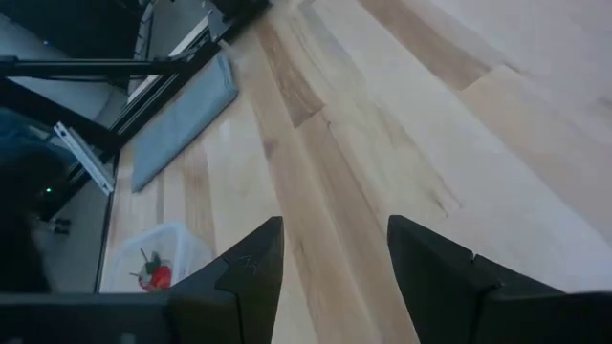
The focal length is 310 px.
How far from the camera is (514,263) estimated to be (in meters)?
0.17

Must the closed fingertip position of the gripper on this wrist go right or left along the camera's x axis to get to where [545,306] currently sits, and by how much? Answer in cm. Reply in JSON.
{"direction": "right", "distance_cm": 2.4}

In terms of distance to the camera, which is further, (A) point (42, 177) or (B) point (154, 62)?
(B) point (154, 62)

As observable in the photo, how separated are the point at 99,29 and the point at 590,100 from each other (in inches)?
168.57

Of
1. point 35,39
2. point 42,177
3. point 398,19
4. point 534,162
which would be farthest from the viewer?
point 35,39

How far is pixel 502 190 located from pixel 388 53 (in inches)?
6.62

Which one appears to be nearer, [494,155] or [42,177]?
[42,177]

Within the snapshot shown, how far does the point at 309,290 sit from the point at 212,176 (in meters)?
0.20

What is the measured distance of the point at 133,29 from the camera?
3.74m

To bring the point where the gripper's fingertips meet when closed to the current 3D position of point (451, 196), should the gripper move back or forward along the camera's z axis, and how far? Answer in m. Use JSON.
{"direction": "forward", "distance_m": 0.096}

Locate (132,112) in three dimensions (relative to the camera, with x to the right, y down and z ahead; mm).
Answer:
(-344, -123, 612)

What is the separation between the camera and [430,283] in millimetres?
76

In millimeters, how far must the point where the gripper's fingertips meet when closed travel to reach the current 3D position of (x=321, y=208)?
155

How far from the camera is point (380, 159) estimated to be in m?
0.25

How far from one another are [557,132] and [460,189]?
6.4 cm

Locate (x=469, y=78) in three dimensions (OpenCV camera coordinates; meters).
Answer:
(0.124, -0.072, 0.233)

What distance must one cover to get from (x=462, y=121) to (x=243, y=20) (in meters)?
0.41

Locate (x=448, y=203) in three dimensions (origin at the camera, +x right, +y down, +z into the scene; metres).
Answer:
(0.094, 0.019, 0.205)

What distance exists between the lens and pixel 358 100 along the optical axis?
0.29 m

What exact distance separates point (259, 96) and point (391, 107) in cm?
19.0

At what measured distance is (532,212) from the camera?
6.91 inches

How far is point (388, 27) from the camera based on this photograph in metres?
0.31

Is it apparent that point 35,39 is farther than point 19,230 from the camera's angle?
Yes

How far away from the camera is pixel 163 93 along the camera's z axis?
1.834 ft

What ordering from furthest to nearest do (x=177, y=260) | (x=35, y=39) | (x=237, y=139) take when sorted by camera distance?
(x=35, y=39)
(x=237, y=139)
(x=177, y=260)

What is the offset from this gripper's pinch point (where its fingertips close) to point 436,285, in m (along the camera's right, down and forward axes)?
(0.020, 0.008, -0.036)

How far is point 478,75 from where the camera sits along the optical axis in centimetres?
23.0
